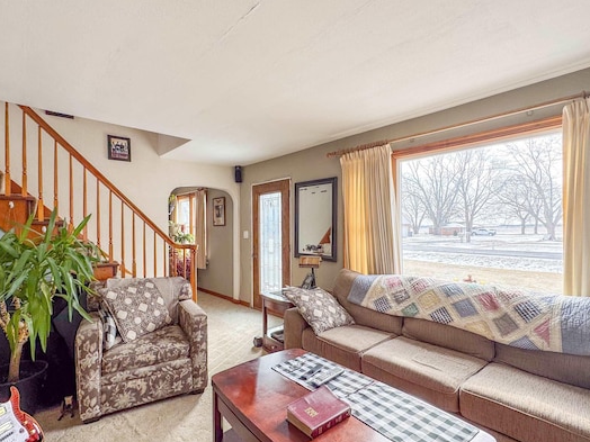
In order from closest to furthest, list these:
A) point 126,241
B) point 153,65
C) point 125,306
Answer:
point 153,65
point 125,306
point 126,241

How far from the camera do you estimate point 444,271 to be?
112 inches

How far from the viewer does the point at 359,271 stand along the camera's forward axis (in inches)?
128

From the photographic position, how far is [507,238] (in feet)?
8.18

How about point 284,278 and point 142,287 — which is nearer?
point 142,287

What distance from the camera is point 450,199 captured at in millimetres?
2823

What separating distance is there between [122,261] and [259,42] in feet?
9.24

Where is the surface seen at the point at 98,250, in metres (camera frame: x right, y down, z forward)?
(-1.69, 0.25, 2.60)

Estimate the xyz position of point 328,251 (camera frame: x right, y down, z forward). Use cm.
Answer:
(38, 36, 369)

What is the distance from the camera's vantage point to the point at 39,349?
2350 millimetres

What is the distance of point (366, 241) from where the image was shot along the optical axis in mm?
3203

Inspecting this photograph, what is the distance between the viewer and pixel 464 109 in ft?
8.57

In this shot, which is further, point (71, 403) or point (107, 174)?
point (107, 174)

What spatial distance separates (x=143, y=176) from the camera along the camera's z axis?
4129 mm

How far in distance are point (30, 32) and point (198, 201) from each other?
15.6 ft

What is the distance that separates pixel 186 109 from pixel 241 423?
7.71 feet

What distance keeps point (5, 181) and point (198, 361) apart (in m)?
2.27

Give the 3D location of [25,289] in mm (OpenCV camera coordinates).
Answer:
(-1671, 424, 1858)

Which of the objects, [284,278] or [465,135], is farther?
[284,278]

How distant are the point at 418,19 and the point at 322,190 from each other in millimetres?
2347

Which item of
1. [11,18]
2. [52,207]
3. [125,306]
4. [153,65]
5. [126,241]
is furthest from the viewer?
[126,241]

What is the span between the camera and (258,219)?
4840mm

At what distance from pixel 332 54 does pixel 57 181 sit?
331cm
